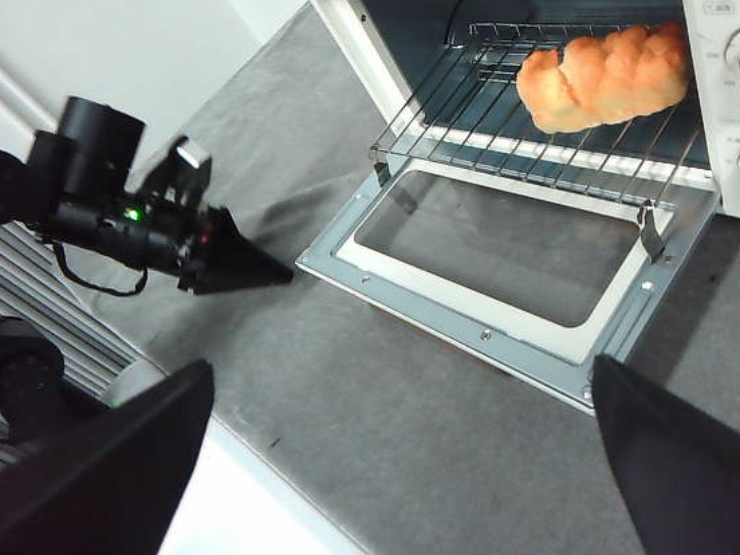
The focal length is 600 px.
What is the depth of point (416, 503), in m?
0.38
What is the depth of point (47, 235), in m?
0.47
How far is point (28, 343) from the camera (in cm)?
46.9
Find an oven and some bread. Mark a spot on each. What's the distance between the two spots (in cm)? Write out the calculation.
Oven: pixel (532, 247), depth ~ 47.2 cm
Bread: pixel (630, 73), depth ~ 36.6 cm
Offset across the image ~ 11.4 cm
Depth offset = 47.2 - 36.6 = 10.6 cm
Distance = sqrt(offset across the image**2 + depth offset**2) = sqrt(11.4**2 + 10.6**2) = 15.6 cm
